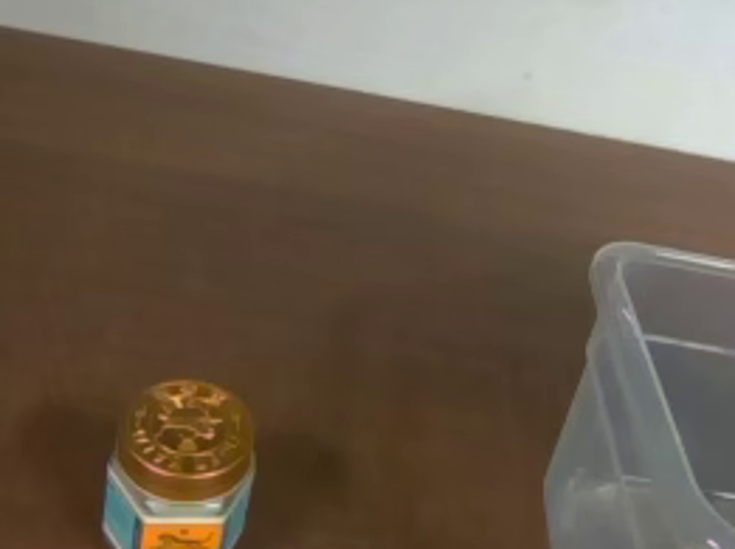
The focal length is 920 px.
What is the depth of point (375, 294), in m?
0.427
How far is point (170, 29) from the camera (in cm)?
61.3
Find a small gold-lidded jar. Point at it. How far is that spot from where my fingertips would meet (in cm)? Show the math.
Where the fingertips would meet: at (313, 517), depth: about 9.5 cm
Small gold-lidded jar: at (184, 457), depth: about 25.5 cm
Ahead = object depth - fingertip depth = 25.5 - 9.5 = 16.0 cm
Right of the fingertips: about -3.8 cm
Down from the fingertips: about 4.0 cm
Distance = sqrt(ahead^2 + right^2 + down^2) = sqrt(16.0^2 + (-3.8)^2 + 4.0^2) = 16.9 cm
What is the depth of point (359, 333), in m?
0.399
